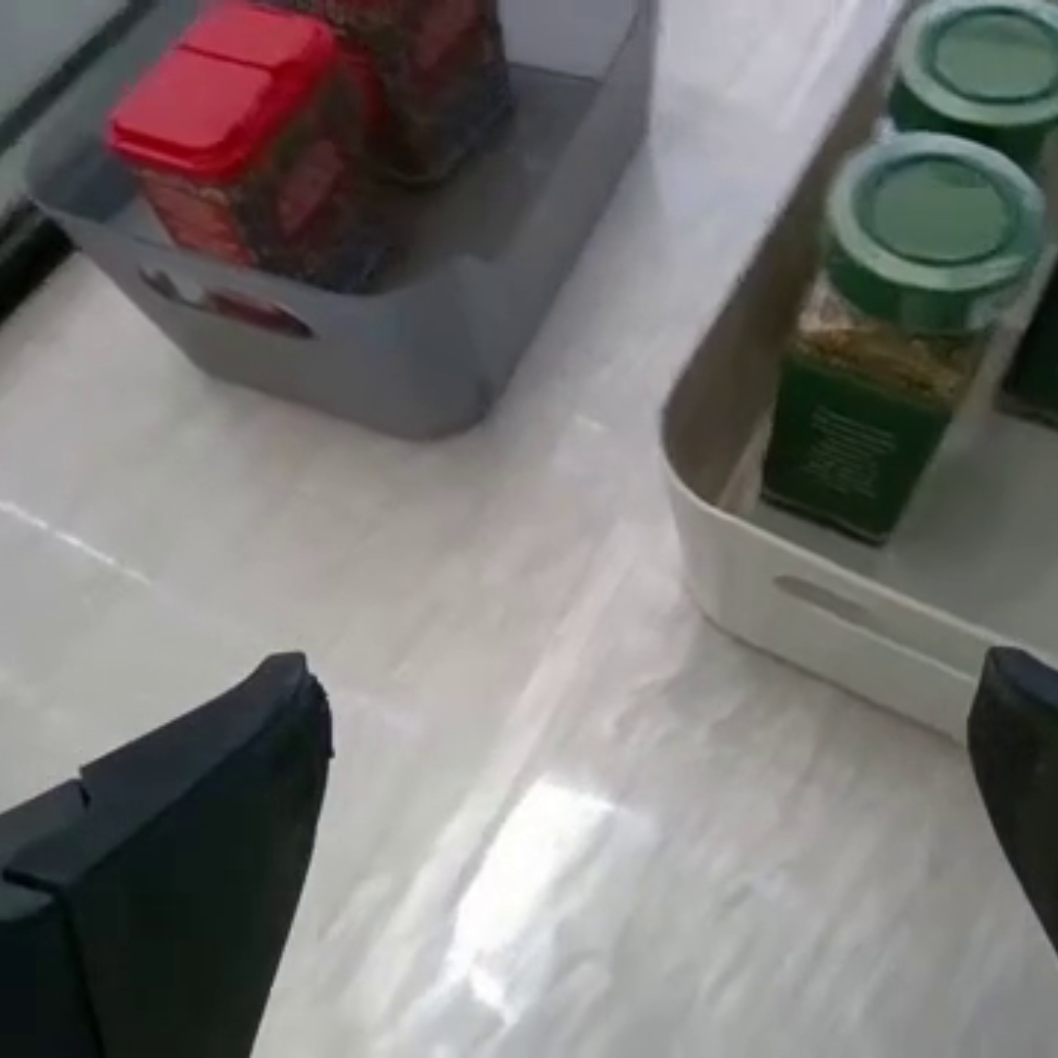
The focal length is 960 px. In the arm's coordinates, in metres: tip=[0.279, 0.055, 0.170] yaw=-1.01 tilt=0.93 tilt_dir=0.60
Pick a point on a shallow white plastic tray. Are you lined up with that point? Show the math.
Shallow white plastic tray: pixel (774, 603)
Spot straight below the gripper: (640, 952)
Error right in the picture: about 0.035 m
Error up in the picture: about 0.069 m
Picture right, in the arm's axes = (cos(yaw), sin(yaw)) = (cos(-1.01), sin(-1.01)) = (0.532, -0.847)
Picture up, in the arm's axes = (-sin(yaw), cos(yaw)) = (0.847, 0.532)
Move = error right * picture right + error up * picture up = 0.035 * (0.532, -0.847) + 0.069 * (0.847, 0.532) = (0.077, 0.007) m
New position = tip + move = (0.279, 0.055) + (0.077, 0.007) = (0.356, 0.062) m
Length of the move = sqrt(0.077^2 + 0.007^2) = 0.077 m
Lined up (within 0.02 m)? 0.077 >= 0.02, so no
